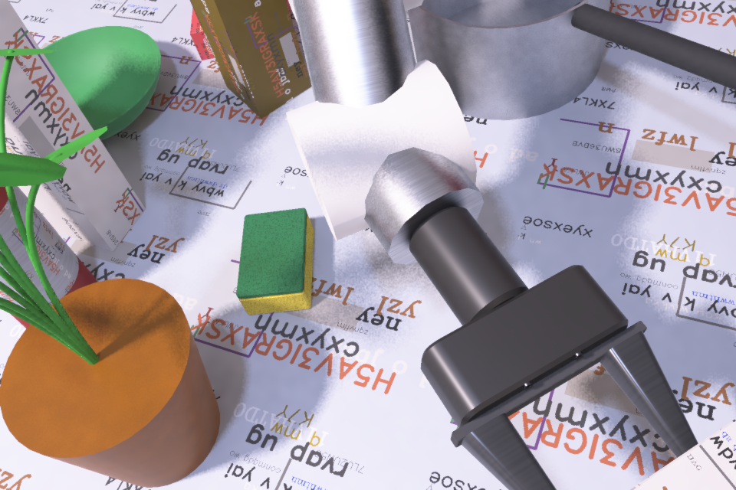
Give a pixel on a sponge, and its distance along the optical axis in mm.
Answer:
(276, 262), 640 mm

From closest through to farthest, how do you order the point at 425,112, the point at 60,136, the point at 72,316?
1. the point at 425,112
2. the point at 72,316
3. the point at 60,136

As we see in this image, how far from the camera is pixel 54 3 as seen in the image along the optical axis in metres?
1.009

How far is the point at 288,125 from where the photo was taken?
78.8 cm

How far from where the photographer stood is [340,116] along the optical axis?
0.454 meters

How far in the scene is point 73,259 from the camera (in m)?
0.660

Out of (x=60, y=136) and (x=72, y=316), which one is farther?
(x=60, y=136)

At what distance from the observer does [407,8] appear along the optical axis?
1.986ft

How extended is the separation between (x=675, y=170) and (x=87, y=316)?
1.682ft

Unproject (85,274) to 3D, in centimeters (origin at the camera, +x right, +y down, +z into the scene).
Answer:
(-25.9, 2.7, 67.8)

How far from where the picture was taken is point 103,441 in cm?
46.8

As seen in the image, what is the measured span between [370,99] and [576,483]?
304mm

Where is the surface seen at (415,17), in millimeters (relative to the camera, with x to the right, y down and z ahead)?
(45, -218, 707)

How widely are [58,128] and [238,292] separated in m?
0.205

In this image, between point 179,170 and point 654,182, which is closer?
point 654,182

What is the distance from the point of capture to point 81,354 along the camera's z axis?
0.489 m

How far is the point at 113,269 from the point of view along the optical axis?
0.711 m

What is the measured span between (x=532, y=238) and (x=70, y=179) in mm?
411
